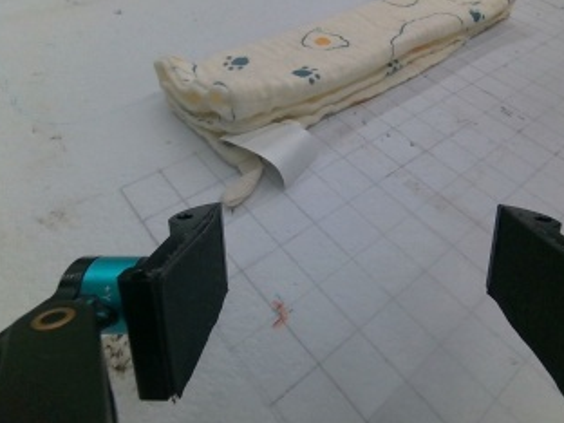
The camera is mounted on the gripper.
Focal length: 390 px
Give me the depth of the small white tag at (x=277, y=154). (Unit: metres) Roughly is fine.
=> Somewhere near 0.19 m.
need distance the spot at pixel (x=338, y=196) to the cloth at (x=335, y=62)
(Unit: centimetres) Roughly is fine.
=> Straight line: 8 cm.
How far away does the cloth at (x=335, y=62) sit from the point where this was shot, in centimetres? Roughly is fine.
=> The cloth at (x=335, y=62) sits about 22 cm away.
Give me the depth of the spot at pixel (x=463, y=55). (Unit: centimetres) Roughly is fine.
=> Roughly 27 cm from the viewpoint.
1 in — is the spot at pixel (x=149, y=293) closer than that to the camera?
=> No
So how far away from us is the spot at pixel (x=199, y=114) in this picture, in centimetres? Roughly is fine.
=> The camera is 21 cm from the spot at pixel (x=199, y=114).
